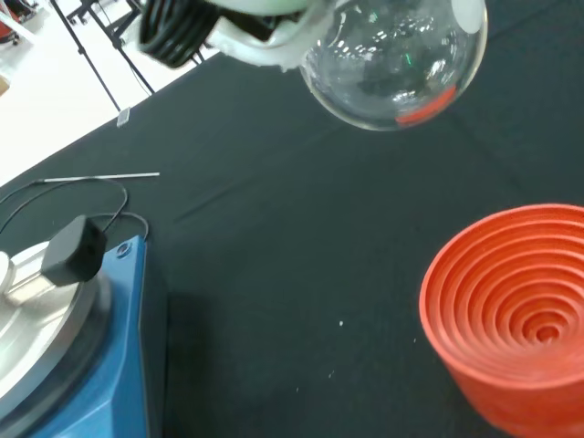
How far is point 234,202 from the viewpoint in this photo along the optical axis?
499 millimetres

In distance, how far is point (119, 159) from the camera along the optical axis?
69.6 cm

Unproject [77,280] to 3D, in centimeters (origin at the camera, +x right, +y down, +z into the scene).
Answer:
(-12.0, 3.4, 31.1)

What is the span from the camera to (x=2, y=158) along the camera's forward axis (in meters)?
2.95

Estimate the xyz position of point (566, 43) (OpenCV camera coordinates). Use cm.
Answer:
(20.7, -13.5, 42.9)

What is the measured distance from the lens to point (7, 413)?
30.1 cm

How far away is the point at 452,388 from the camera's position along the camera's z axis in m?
0.28

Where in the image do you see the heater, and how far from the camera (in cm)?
[81, 356], 32.4 cm

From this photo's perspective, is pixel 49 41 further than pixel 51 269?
Yes

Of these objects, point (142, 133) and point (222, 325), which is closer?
point (222, 325)

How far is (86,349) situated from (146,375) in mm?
39

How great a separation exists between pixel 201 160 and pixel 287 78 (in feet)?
0.45

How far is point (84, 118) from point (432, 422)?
2.84 m

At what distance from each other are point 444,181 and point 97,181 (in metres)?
0.45

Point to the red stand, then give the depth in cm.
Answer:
(511,318), 27.0 cm

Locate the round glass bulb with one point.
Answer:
[393, 59]

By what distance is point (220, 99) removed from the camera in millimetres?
675

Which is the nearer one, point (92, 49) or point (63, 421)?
point (63, 421)

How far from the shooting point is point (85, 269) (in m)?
0.31

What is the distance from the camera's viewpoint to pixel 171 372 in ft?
1.27
